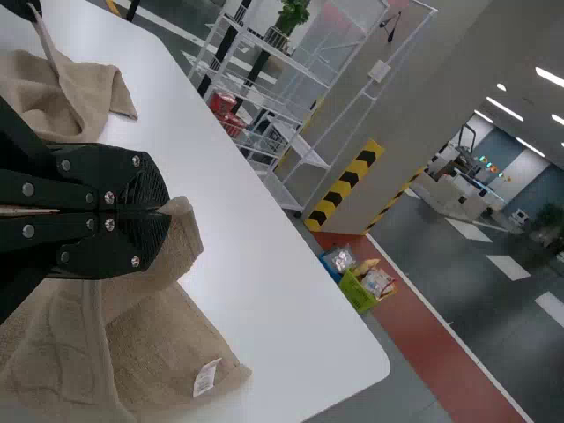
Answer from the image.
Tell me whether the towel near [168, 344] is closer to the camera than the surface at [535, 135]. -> yep
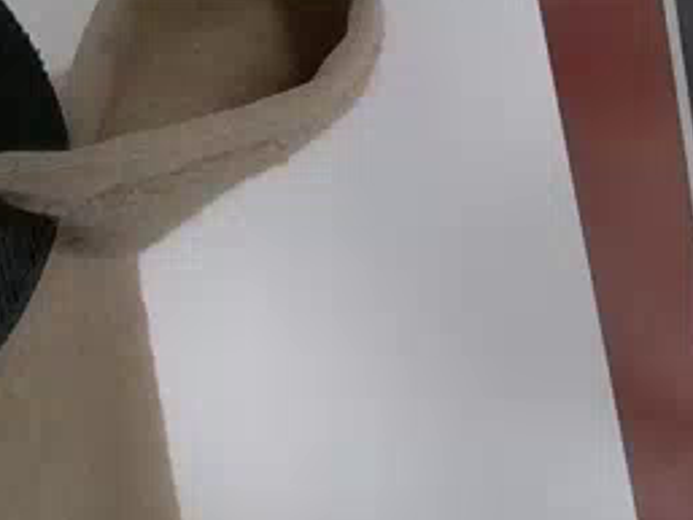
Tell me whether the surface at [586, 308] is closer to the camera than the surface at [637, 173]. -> yep
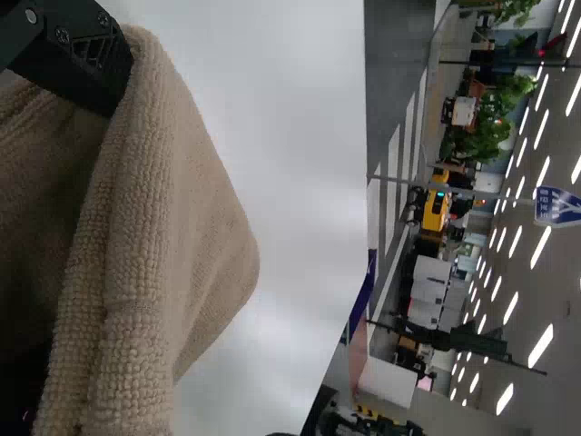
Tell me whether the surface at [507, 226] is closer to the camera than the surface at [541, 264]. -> nope
